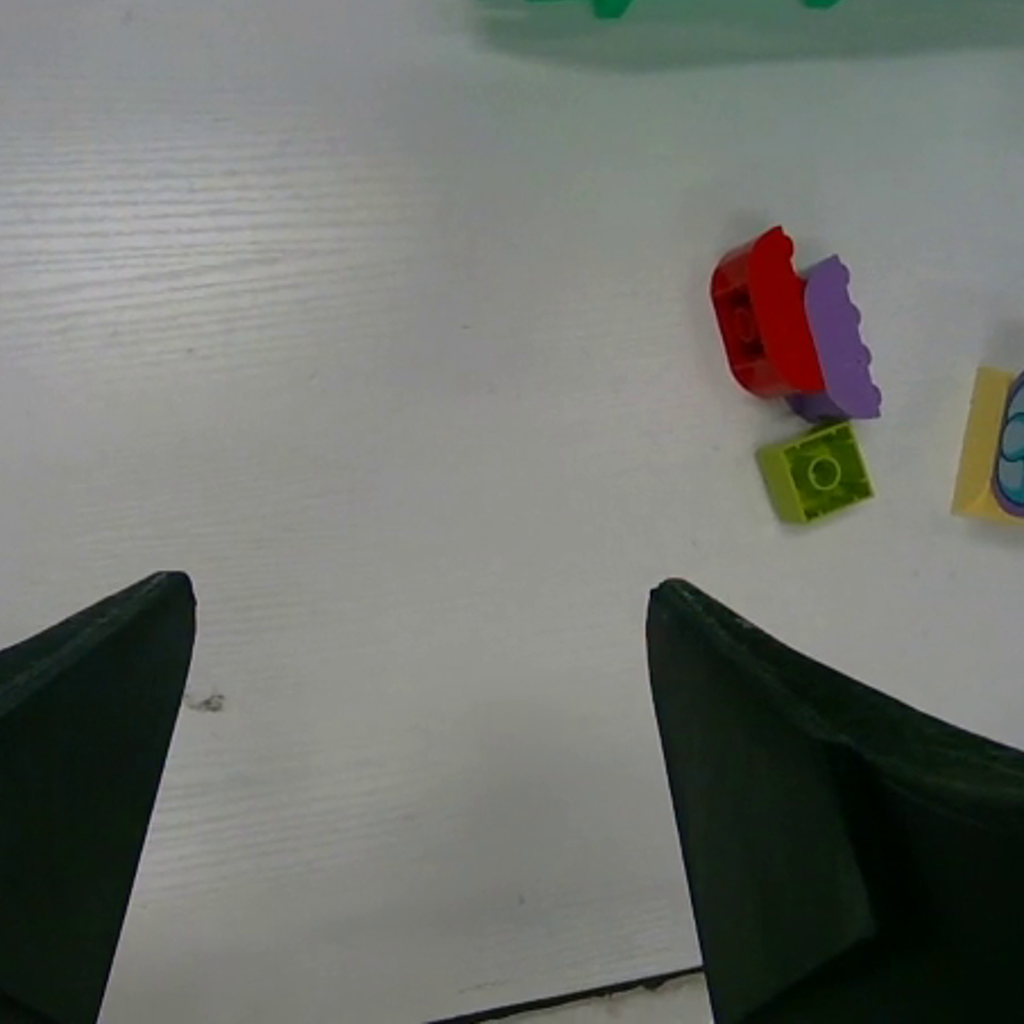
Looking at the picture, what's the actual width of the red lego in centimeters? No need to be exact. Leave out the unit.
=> 3
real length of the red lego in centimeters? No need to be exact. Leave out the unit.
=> 6
